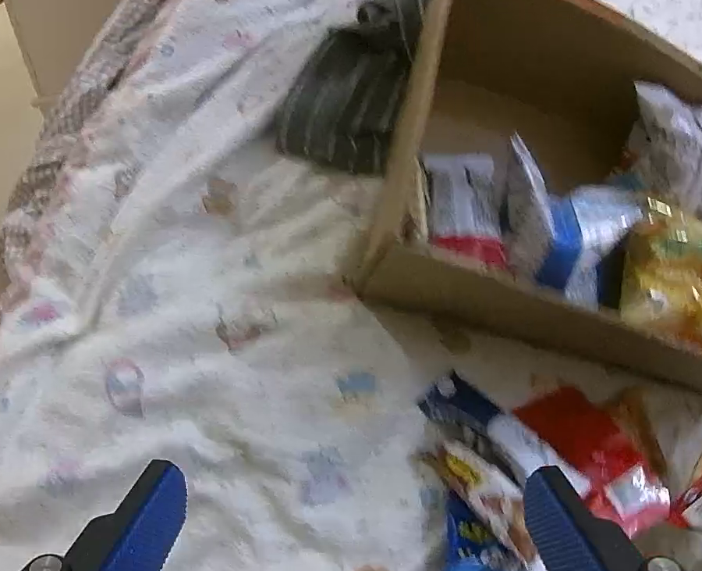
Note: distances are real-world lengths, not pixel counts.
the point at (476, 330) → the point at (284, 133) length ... 6.7 inches
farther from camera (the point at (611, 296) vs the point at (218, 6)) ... The point at (218, 6)
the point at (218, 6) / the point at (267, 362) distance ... 11.1 inches
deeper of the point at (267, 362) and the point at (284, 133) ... The point at (284, 133)
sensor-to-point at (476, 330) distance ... 10.1 inches
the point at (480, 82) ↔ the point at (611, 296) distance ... 6.7 inches
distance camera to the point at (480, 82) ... 12.3 inches
